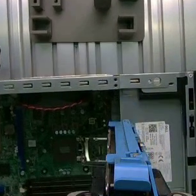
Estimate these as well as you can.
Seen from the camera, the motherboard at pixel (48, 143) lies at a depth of 46.7 centimetres.
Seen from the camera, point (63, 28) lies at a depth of 46.1 centimetres.
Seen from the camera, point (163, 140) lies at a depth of 31.9 centimetres.
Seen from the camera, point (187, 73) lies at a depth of 30.3 centimetres.
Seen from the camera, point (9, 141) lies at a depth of 46.8 centimetres.
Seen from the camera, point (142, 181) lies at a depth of 11.9 centimetres.
